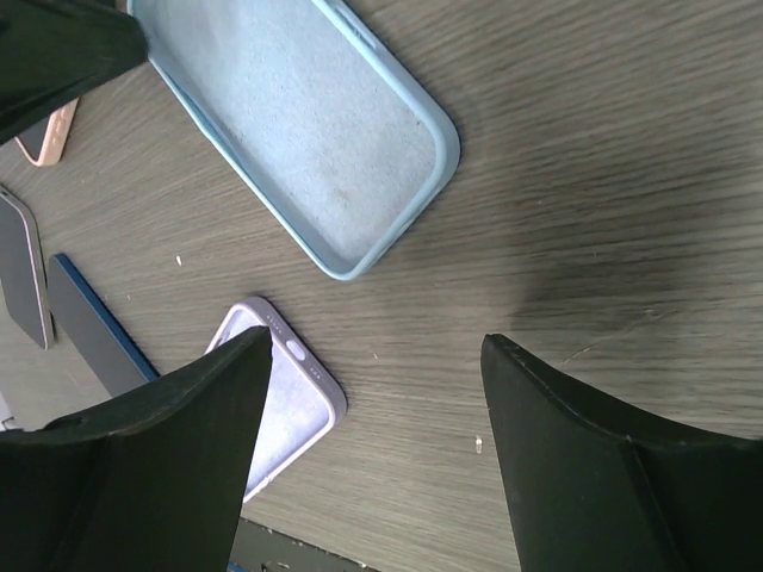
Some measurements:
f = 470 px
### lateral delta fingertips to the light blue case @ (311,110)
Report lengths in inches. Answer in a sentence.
The side offset from the fingertips to the light blue case @ (311,110) works out to 0.9 inches to the left.

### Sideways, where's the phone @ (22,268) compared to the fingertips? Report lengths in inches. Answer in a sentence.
Taken left-right from the claw, the phone @ (22,268) is located 11.9 inches to the left.

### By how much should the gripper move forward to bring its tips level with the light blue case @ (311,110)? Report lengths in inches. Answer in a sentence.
The fingertips would draw even with the light blue case @ (311,110) after a forward move of 2.9 inches.

